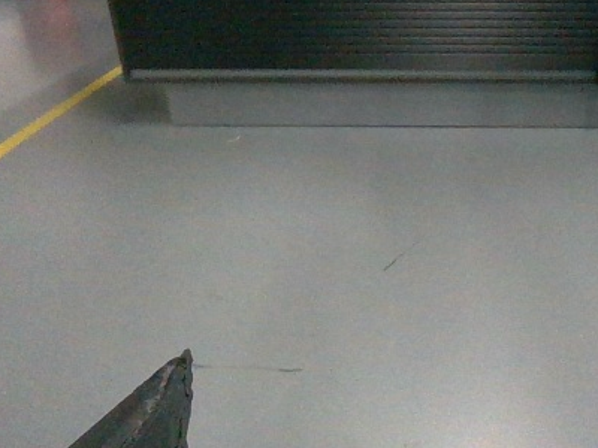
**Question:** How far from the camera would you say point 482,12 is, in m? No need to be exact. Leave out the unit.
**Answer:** 1.55

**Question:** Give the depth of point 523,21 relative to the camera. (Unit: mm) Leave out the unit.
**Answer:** 1538

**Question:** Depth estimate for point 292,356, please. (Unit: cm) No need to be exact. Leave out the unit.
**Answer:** 96

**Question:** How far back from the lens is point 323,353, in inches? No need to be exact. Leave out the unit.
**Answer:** 38

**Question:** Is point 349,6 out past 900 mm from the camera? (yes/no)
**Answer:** yes

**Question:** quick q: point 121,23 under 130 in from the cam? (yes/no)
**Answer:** yes

